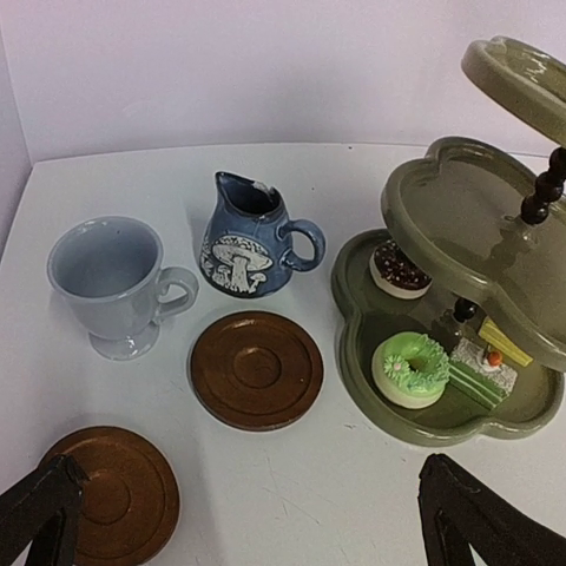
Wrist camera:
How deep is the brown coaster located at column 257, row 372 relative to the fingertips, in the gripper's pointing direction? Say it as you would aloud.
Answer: Eight inches
